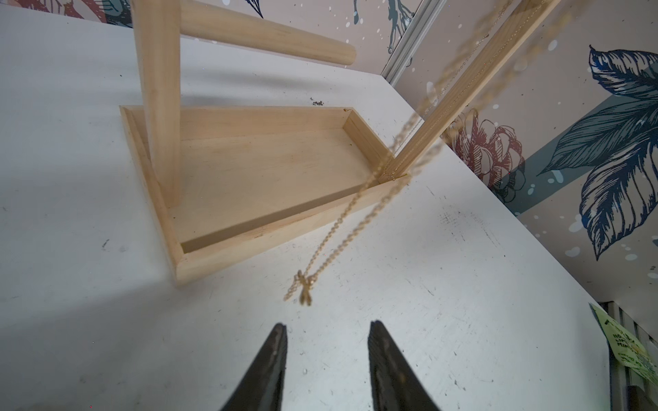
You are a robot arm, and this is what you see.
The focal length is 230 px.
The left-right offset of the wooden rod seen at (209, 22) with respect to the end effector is 60 mm left.
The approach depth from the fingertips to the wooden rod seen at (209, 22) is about 80 mm.
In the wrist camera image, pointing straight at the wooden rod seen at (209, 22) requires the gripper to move up.
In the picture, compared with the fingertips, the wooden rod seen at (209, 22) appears higher.
